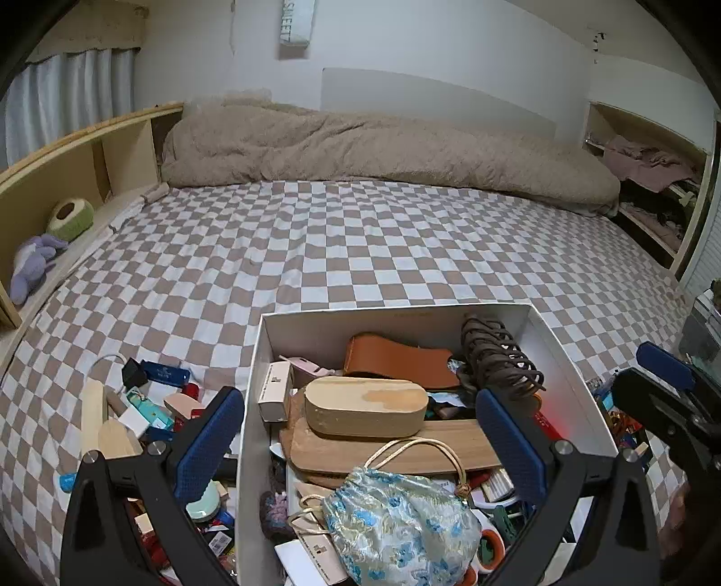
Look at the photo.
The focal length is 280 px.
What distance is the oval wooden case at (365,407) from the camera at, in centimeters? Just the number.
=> 17.6
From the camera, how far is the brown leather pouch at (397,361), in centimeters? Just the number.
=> 22.7
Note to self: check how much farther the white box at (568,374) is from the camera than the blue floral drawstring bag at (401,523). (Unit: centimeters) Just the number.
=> 6.9
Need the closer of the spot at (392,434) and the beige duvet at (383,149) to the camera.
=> spot at (392,434)
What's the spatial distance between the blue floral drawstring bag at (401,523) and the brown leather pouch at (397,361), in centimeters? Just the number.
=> 13.2
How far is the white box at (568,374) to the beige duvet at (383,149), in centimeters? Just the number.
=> 84.4
